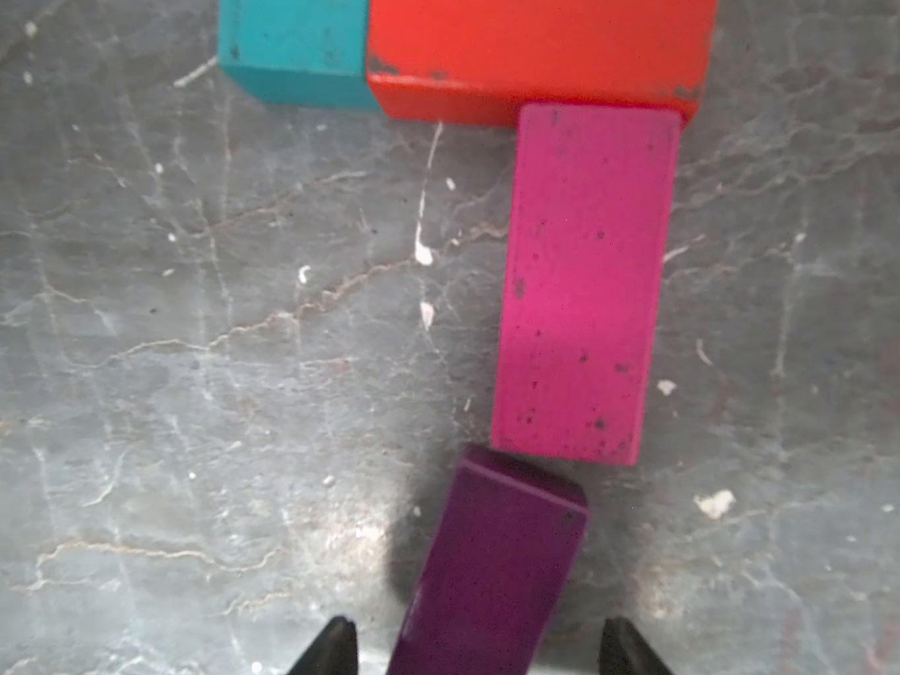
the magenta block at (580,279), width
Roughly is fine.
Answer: About 3 centimeters across.
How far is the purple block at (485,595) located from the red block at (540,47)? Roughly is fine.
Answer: Roughly 10 centimeters.
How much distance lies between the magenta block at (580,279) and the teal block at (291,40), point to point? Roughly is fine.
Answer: That's roughly 7 centimeters.
